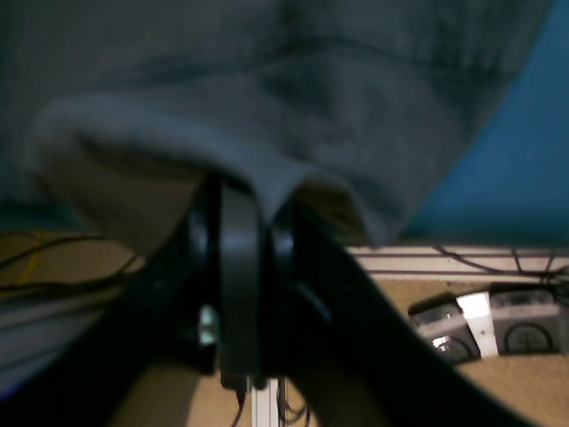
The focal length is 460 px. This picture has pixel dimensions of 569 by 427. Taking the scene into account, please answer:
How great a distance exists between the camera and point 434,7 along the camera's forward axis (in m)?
0.154

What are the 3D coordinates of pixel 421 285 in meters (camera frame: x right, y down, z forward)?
(0.257, 0.138, 0.888)

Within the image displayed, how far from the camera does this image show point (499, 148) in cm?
16.1

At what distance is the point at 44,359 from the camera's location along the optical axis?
14.22 inches

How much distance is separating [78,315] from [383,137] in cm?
34.6

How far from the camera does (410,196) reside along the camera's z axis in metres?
0.152

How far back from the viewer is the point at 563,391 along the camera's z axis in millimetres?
805

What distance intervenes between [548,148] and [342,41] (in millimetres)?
76

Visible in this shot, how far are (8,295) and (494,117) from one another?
1.273ft

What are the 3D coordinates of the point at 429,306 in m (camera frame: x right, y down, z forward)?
(0.266, 0.173, 0.862)

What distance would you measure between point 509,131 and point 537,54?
0.026m

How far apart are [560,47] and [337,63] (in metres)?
0.072

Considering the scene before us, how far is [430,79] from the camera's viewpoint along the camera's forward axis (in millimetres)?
154

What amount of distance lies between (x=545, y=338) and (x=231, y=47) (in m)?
0.832

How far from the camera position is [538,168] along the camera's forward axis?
15.8 centimetres

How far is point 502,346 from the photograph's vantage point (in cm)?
82.0

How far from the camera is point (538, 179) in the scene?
15.8 cm

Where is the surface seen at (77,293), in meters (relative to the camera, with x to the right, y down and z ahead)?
(-0.190, 0.073, 0.404)
